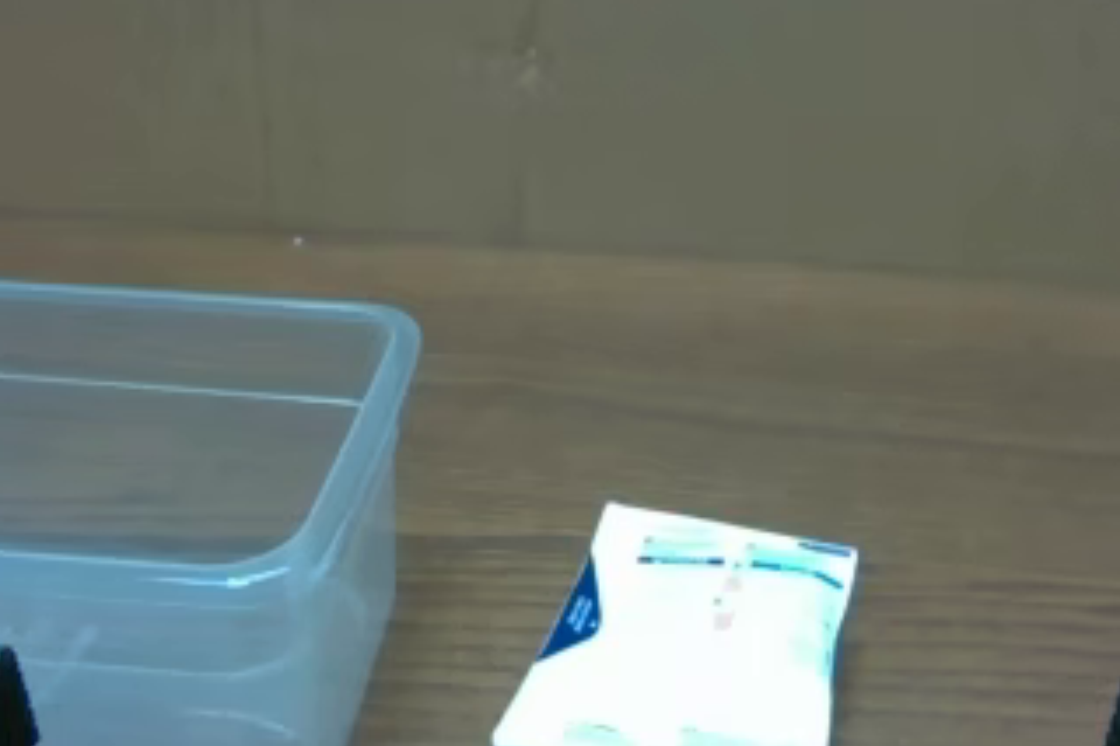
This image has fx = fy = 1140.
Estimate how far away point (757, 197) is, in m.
0.629
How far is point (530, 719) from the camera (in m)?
0.285
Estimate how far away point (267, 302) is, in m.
0.355
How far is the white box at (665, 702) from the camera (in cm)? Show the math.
Actual span ≈ 7.8 cm
Endpoints: (527, 677), (829, 733)
Apparent span = √((829 − 527)² + (733 − 677)²) = 307 px
Depth = focal length × actual span / apparent span = 1140 × 7.8 / 307 = 29.0 cm
